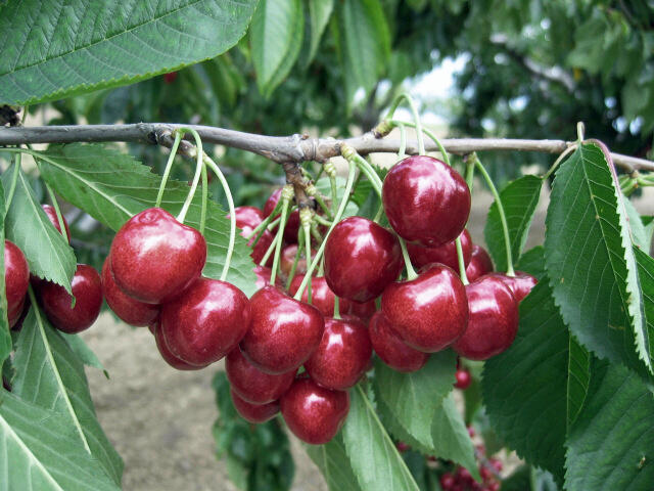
length (the cherry stem located at (337, 219)) (mm) ... 46
gripper opening for the cherry located at (156, 256) (mm) ... 25
the green cherry stem located at (169, 167) width (real) (mm) ... 2
the green leaf located at (596, 260) depth from viewpoint (mm) ... 247
